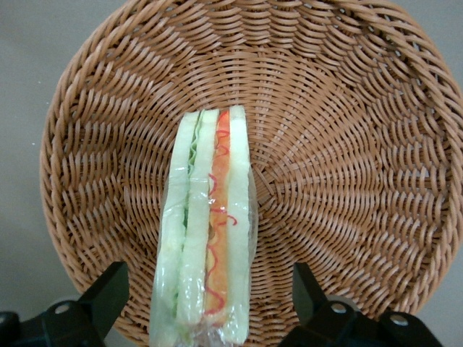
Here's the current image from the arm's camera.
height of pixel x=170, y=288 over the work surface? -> It's 4.5 inches up.
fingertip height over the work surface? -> I'd estimate 3.5 inches.
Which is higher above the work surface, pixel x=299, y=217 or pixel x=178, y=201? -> Pixel x=178, y=201 is higher.
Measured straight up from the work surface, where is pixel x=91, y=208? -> Its height is 1.3 inches.
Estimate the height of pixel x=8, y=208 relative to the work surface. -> Its height is 0.0 inches.
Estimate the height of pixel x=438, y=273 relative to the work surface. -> Its height is 2.3 inches.
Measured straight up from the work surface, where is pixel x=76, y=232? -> It's 1.8 inches up.
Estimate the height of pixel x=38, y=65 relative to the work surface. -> Its height is 0.0 inches.
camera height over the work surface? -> It's 9.4 inches up.
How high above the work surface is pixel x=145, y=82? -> It's 0.8 inches up.
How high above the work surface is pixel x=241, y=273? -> Its height is 4.3 inches.
